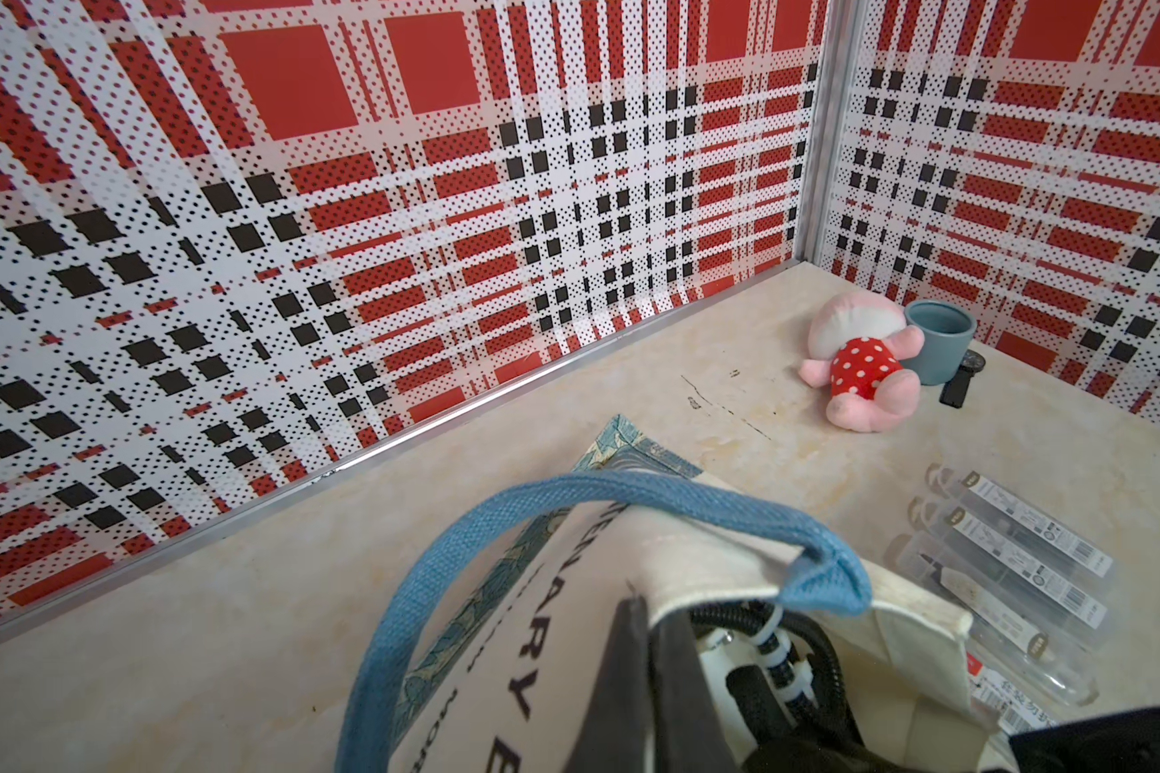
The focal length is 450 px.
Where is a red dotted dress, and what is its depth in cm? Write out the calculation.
Position in the image: (864, 360)
Edge pixels: (839, 351), (876, 387)
Apparent span = √((876 − 839)² + (387 − 351)²) = 52 px
True span ≈ 5.5 cm
Distance from the camera = focal length × true span / apparent span = 450 × 5.5 / 52 = 47.6 cm
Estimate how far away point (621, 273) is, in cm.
66.7
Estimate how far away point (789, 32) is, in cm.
61.6
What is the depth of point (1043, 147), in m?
0.527
